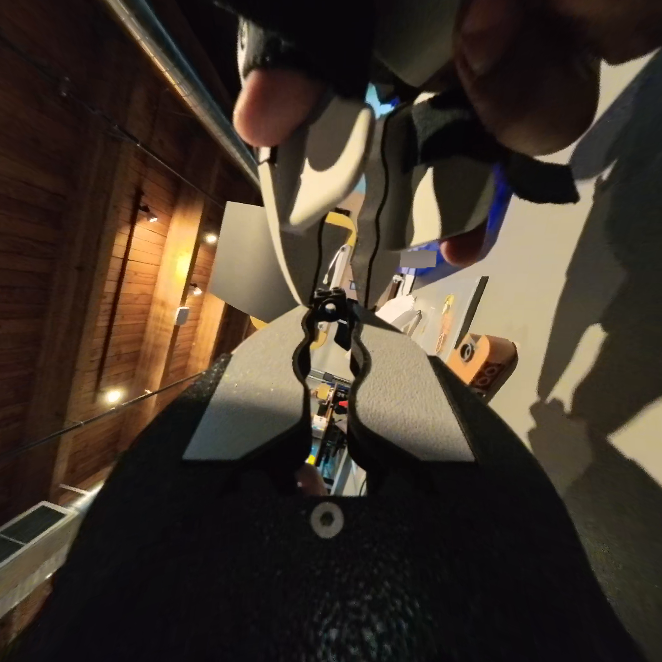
Give an estimate of the distance between the spot at (x=53, y=46) and the dark wood-plank wall at (x=107, y=250). Tell me briefly.
=> Close to 1.38 meters.
How far away does the dark wood-plank wall at (x=107, y=250) sit from the point where this was shot? Tell me briefly.
=> Close to 2.44 meters.
Which of these two is further from the camera: the spot at (x=55, y=492), the metal duct at (x=186, y=82)? Tell me briefly.
=> The spot at (x=55, y=492) sits farther back.
